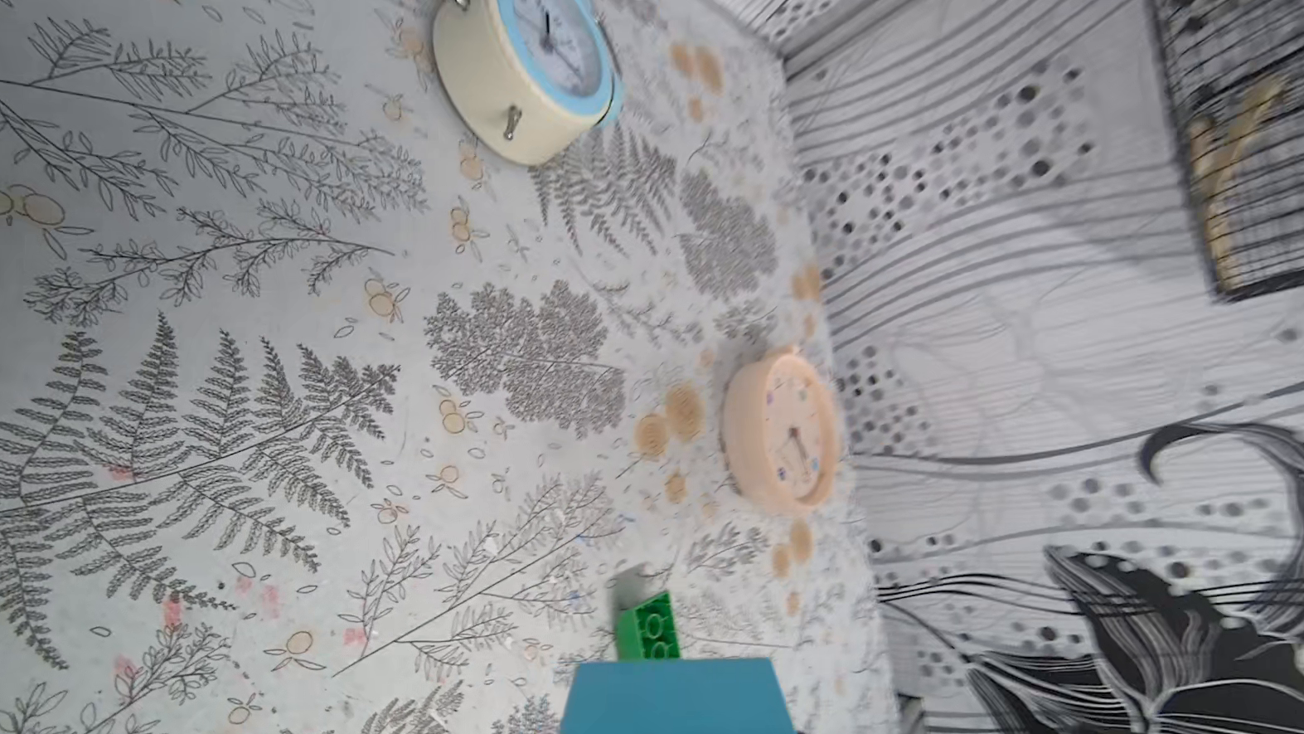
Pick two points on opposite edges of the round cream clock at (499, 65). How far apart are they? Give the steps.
Actual size ≈ 9.3 cm
Edge pixels: (447, 90), (597, 20)
Size in pixels = √((597 − 447)² + (90 − 20)²) = 166 px
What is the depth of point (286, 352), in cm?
22.9
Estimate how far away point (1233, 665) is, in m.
0.54
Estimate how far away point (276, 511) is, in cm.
22.1
